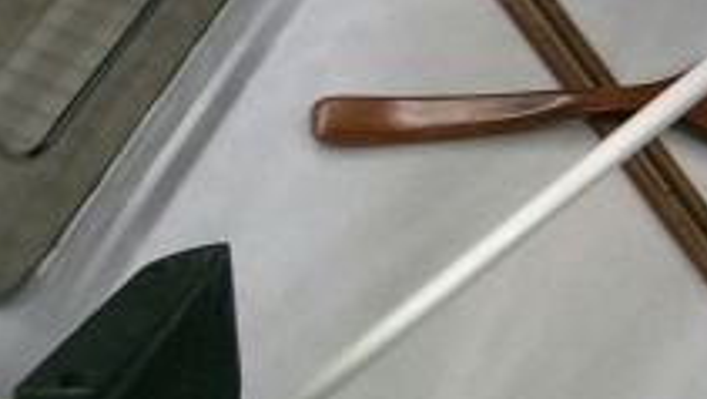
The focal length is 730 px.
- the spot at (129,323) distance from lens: 3.2 in
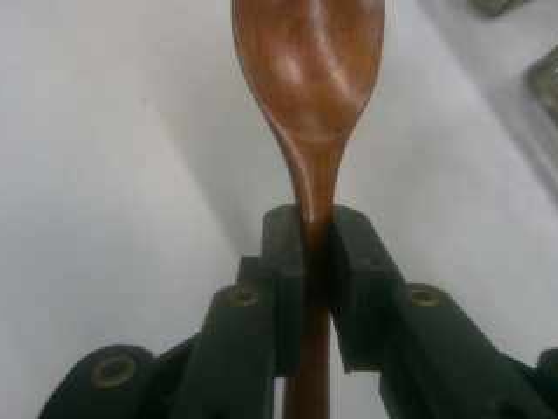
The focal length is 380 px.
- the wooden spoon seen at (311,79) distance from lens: 3.5 in
